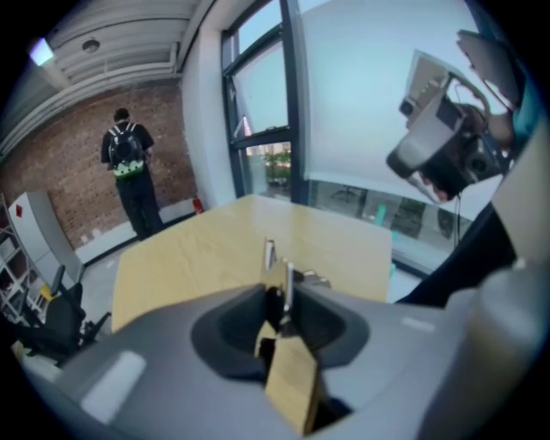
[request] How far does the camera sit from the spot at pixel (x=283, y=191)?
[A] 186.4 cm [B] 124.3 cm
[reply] B
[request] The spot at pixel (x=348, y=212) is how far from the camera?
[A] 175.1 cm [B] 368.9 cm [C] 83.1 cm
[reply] C
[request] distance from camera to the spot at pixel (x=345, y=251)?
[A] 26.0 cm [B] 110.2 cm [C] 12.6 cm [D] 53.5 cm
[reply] A
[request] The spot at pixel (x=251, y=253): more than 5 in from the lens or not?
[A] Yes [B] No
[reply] A
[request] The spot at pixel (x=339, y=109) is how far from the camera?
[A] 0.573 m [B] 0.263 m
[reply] A
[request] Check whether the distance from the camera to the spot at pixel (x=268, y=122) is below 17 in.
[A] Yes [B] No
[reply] B
